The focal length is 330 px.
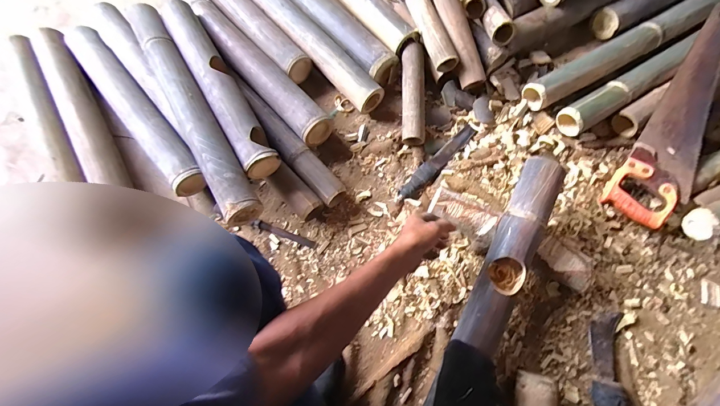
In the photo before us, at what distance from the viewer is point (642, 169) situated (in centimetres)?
67.3

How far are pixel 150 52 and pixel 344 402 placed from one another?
84.0 centimetres

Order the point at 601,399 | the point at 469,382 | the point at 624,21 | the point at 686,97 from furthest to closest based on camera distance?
the point at 624,21
the point at 686,97
the point at 601,399
the point at 469,382

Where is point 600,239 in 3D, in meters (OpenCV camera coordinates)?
(0.500, 0.075, 0.680)

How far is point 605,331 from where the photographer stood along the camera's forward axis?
2.058ft

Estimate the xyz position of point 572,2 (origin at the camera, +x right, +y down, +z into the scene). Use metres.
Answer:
(0.501, -0.471, 0.768)

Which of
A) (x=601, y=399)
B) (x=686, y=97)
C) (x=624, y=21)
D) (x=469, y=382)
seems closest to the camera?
(x=469, y=382)

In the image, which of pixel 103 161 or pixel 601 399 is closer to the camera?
pixel 601 399

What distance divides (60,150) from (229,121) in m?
0.402

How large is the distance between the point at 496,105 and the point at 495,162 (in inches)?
5.92

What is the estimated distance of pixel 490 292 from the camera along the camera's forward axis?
574 mm

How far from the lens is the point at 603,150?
2.415 feet

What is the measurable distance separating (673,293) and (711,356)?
0.119 meters

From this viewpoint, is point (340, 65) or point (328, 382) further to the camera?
point (340, 65)

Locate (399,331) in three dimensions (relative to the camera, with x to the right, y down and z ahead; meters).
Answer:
(0.078, 0.258, 0.655)

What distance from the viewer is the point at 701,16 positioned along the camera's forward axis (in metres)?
0.754

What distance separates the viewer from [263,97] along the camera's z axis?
0.750 m

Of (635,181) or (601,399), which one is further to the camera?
(635,181)

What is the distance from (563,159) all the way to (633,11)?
1.355 ft

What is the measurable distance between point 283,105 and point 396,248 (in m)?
0.433

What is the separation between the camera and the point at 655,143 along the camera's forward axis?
26.67 inches

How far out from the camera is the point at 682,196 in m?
0.644

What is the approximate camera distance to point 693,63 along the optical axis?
2.244 ft
